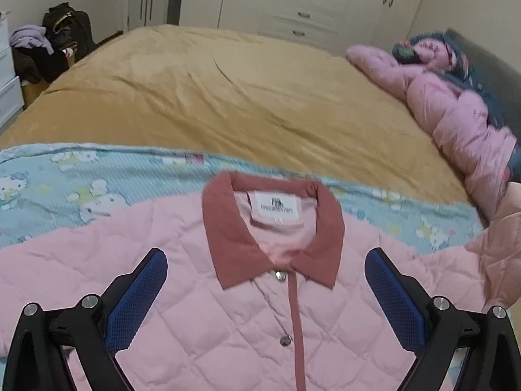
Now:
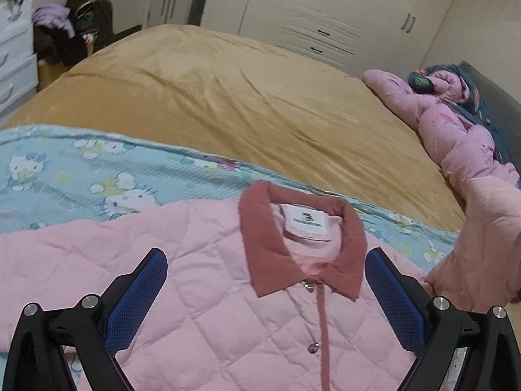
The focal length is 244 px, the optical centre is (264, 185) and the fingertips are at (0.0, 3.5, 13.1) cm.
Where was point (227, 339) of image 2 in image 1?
[194, 333]
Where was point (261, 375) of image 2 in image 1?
[230, 369]
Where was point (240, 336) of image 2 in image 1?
[206, 330]
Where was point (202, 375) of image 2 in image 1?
[170, 369]
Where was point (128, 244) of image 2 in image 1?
[97, 246]
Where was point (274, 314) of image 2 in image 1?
[241, 307]
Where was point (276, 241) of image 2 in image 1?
[241, 231]
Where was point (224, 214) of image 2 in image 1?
[187, 208]
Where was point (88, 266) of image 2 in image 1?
[64, 270]
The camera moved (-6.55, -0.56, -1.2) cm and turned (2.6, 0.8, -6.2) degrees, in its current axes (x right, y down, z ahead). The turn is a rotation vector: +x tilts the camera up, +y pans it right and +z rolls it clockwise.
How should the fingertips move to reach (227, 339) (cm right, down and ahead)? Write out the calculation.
Match in image 1: (194, 333)
Lens distortion: too large to triangulate
Depth by eye ≈ 24.9 cm
Right of the camera ≈ -4.4 cm
Down from the camera ≈ 18.6 cm
From the fingertips = (right, down, depth) − fingertips = (-4.4, 18.6, 24.9) − (0.0, 3.5, 13.1) = (-4.4, 15.1, 11.8) cm
Between the fingers? no
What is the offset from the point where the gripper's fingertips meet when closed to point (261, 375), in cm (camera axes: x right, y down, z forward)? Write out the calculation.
Match in image 1: (230, 369)
Lens distortion: too large to triangulate
Depth by eye ≈ 23.1 cm
Right of the camera ≈ -0.3 cm
Down from the camera ≈ 23.2 cm
From the fingertips = (right, down, depth) − fingertips = (-0.3, 23.2, 23.1) − (0.0, 3.5, 13.1) = (-0.3, 19.7, 10.0) cm
Between the fingers? no
